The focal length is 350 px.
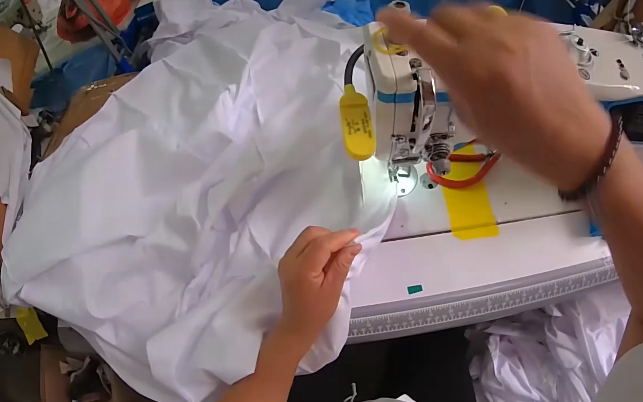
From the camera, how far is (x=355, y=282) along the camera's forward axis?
16.47 inches

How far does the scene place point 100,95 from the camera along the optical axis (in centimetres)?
70.8

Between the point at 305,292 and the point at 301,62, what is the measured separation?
42.3cm

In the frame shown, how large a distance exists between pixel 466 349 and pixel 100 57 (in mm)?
1302

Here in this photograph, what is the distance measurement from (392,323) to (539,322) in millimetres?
413

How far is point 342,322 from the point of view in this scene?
368 millimetres

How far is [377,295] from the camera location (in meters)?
0.408

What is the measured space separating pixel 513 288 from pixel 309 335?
10.37 inches

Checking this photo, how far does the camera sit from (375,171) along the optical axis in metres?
0.462

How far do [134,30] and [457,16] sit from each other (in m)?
1.000

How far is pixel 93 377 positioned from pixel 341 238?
743mm

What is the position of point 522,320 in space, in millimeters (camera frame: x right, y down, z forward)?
(408, 238, 599)

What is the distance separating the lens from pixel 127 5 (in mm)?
830

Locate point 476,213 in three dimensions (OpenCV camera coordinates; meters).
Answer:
(0.203, 0.014, 0.431)

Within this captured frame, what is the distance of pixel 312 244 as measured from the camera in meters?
0.319

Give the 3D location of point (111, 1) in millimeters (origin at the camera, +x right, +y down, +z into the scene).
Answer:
(-608, -582, 756)

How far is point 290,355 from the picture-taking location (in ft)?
1.115

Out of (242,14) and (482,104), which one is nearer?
(482,104)

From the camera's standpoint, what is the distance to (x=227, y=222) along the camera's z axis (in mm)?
459
